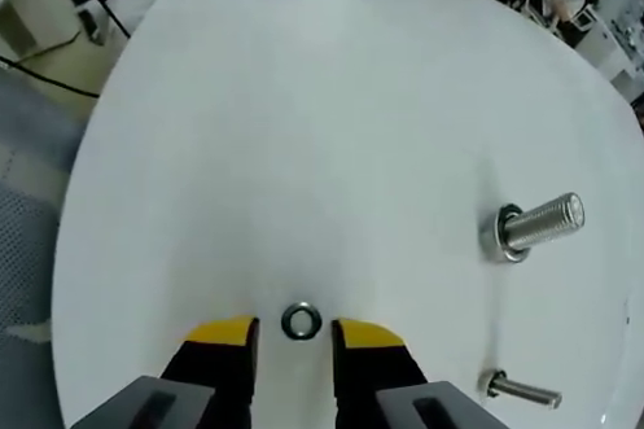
**What is the distance between the camera and the small washer? In m, please.**
0.119 m.

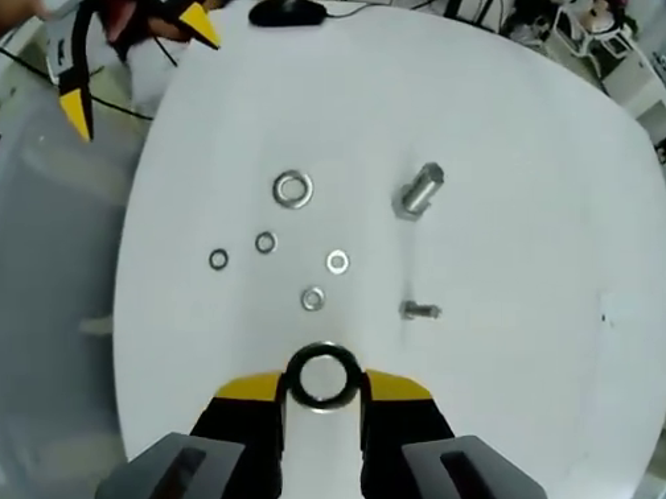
**What is the distance between the camera and the small bolt seen at (410, 310)? In m, please.**
0.206 m.

